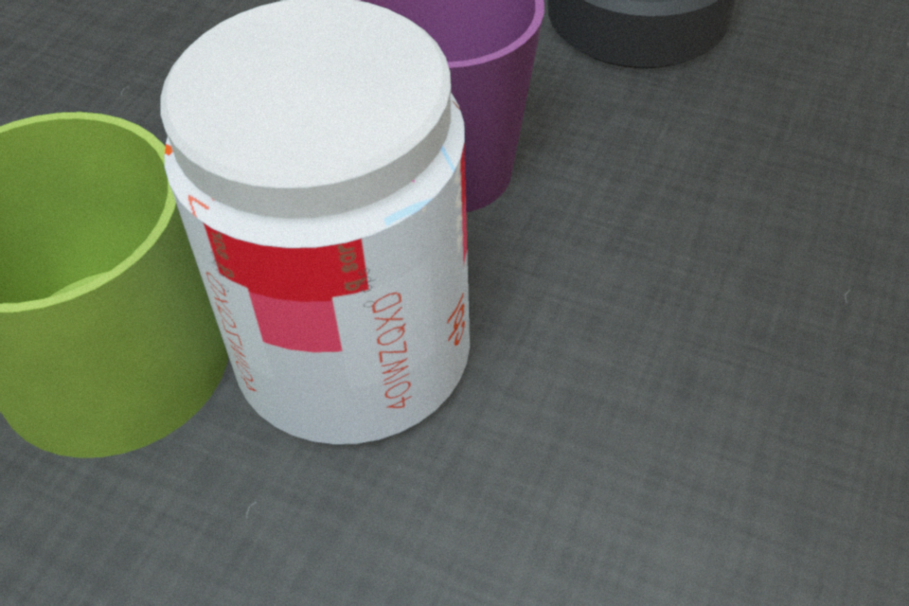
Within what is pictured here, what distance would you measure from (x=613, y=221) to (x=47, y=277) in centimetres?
21.6

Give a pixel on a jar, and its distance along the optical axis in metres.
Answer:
(326,212), 0.257 metres

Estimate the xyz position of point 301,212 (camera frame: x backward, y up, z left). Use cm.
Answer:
(-25.6, 2.3, 3.8)

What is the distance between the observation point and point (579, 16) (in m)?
0.453

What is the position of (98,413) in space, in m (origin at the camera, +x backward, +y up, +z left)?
(-0.324, -0.035, 0.113)

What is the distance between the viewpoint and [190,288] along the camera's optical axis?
0.325m

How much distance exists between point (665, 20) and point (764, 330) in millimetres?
150

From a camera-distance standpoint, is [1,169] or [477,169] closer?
[1,169]

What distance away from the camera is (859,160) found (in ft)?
1.386

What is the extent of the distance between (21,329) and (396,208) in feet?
0.374

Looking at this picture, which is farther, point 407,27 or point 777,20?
point 777,20

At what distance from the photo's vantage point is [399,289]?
11.24 inches

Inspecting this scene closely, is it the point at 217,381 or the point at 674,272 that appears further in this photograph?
the point at 674,272

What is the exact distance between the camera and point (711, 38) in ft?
1.504

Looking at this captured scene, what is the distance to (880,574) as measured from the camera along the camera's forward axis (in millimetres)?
310

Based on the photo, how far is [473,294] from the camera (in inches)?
15.10

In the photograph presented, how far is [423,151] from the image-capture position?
0.263m
